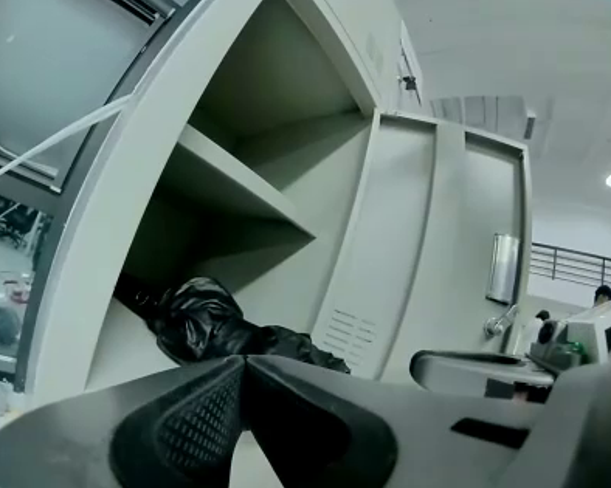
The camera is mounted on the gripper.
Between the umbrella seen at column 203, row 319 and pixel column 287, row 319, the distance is 16 cm.
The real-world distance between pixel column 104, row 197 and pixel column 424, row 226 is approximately 34 cm.
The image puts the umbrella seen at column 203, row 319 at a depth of 19 cm.
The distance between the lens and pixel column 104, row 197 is 9 cm.
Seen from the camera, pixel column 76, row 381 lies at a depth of 8 cm.
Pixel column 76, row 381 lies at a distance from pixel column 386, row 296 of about 32 cm.
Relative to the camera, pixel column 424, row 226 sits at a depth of 31 cm.
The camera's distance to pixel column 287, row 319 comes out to 33 cm.
